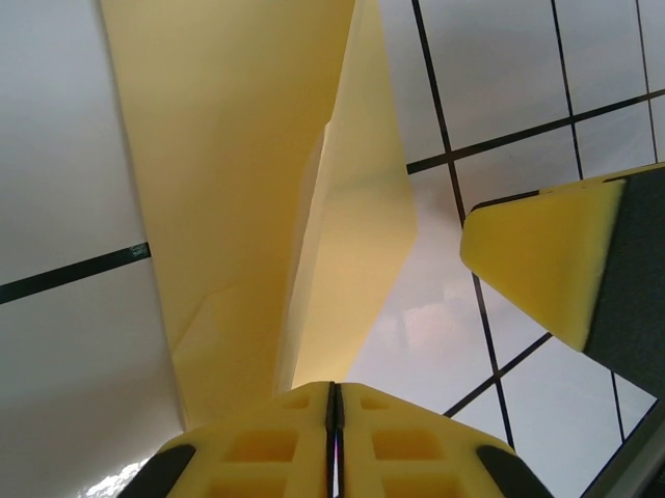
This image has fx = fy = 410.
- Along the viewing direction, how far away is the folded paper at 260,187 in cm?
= 12
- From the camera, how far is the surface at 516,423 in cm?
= 19
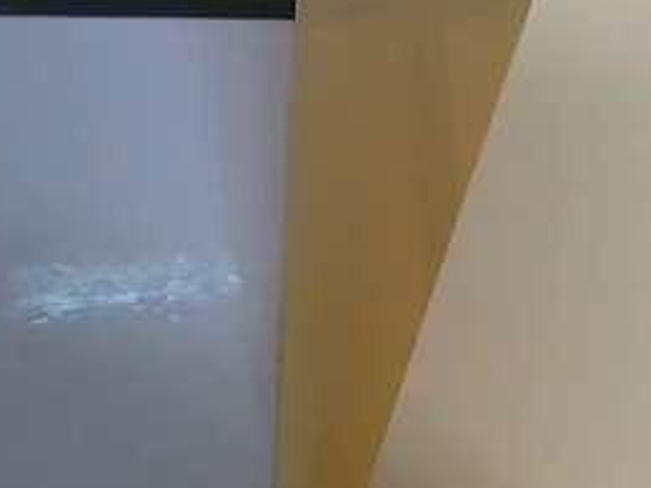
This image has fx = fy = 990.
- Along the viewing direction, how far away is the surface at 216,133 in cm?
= 8
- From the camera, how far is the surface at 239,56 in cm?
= 8
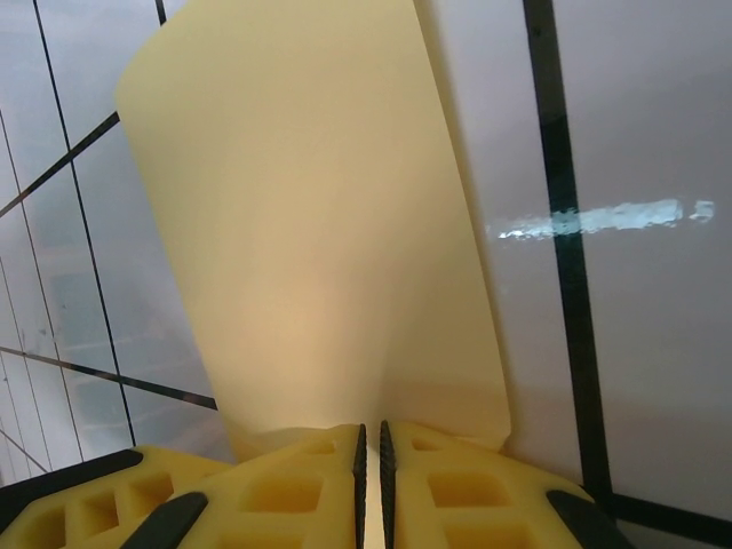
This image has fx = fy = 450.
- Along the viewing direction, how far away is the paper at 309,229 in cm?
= 10
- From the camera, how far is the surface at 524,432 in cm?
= 7
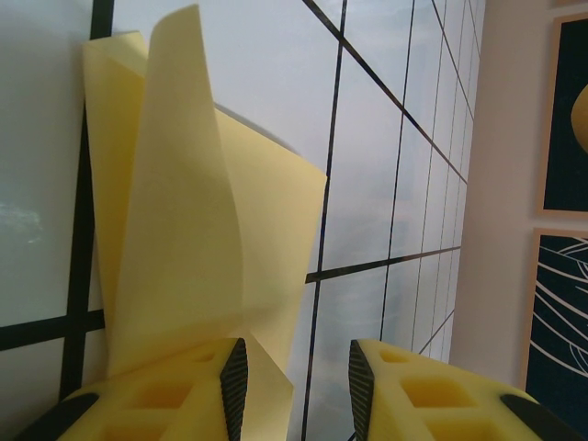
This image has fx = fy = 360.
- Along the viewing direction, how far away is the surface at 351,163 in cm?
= 17
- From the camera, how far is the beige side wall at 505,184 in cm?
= 61
